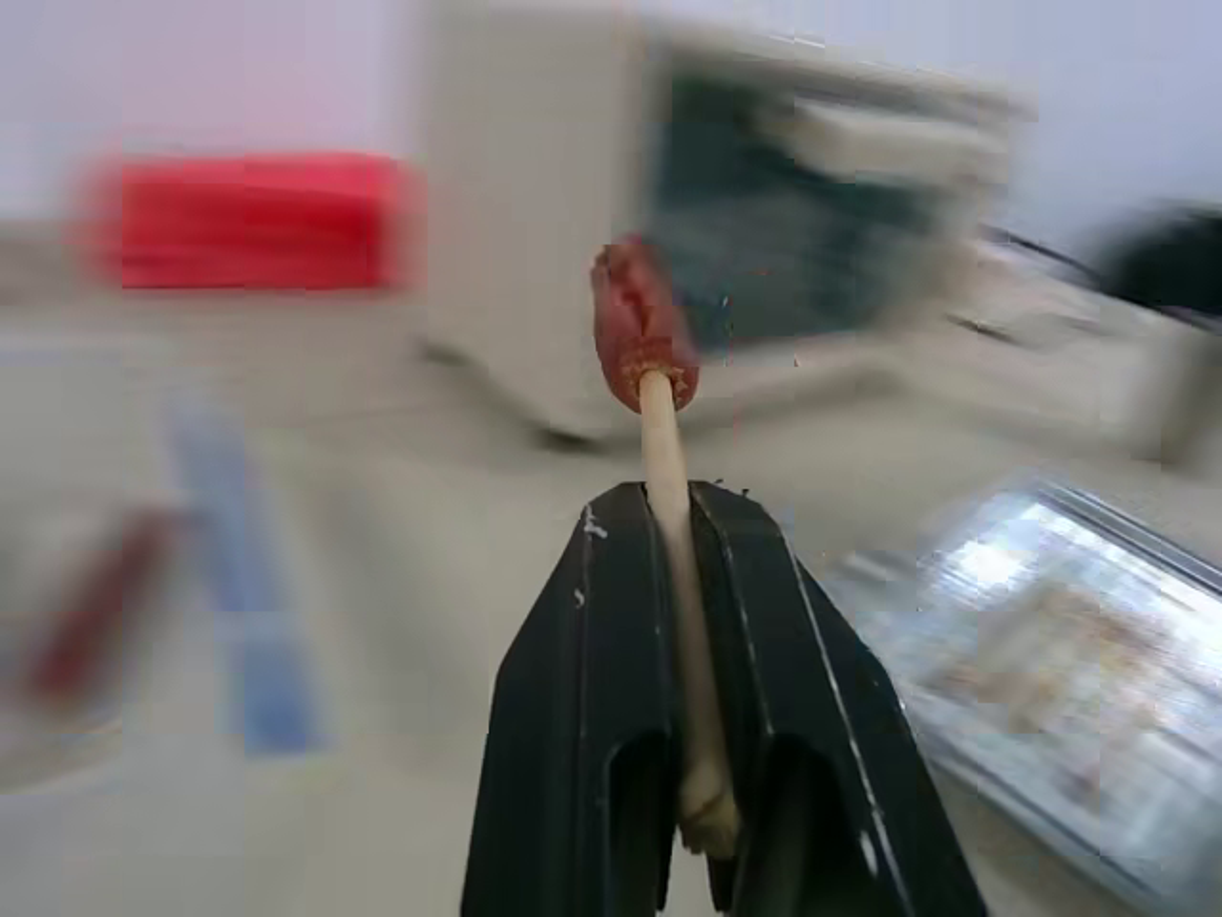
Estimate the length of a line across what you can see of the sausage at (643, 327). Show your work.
True size ~ 1.7 cm
Endpoints: (596, 346), (679, 313)
Apparent size = sqrt((679 - 596)**2 + (346 - 313)**2) = 89 px
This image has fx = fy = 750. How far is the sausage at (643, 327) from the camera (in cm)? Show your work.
Depth = focal length * true size / apparent size = 750 * 1.7 / 89 = 14.3 cm
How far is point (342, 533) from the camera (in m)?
0.277
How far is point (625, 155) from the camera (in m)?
0.283
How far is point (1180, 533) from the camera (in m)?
0.344
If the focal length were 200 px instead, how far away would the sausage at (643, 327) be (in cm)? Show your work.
Depth = focal length * true size / apparent size = 200 * 1.7 / 89 = 3.8 cm
